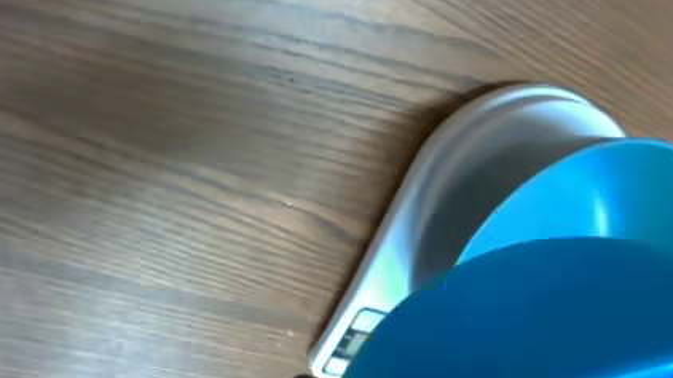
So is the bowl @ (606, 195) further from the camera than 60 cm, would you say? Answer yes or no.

no

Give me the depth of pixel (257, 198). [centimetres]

Looks like 28.5 cm.

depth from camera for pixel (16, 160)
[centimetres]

Close to 24.4 cm.

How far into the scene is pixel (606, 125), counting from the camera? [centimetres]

Maybe 28.6 cm.

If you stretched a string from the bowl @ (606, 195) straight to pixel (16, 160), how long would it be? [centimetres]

Best guess: 30.4 cm.

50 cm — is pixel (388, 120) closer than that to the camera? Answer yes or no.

yes

